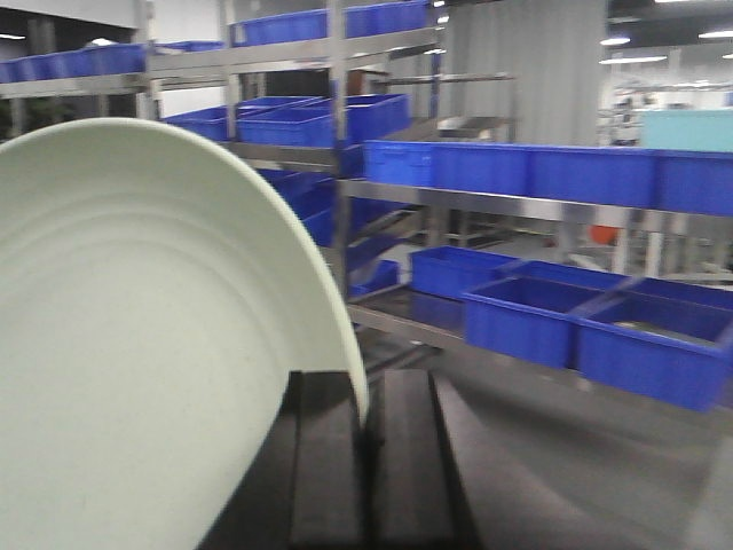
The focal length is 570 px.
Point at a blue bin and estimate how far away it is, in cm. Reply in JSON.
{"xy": [518, 317], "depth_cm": 173.0}
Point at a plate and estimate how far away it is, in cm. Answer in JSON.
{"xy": [166, 291], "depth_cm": 17.1}
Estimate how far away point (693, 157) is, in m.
1.46
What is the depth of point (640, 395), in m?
1.53
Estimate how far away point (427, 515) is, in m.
0.08
